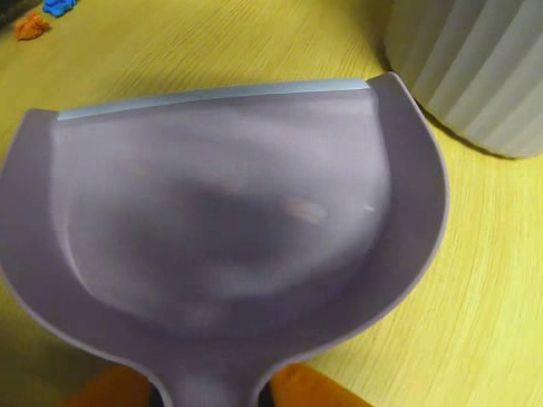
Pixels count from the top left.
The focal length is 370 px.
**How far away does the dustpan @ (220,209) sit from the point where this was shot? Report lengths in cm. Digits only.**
16.4

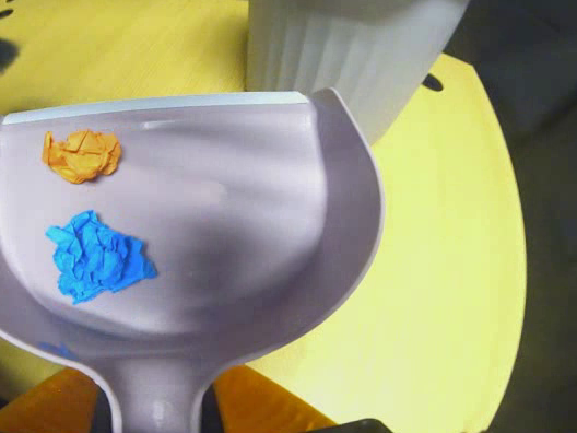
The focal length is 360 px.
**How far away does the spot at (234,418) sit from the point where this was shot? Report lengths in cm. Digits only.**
8.8

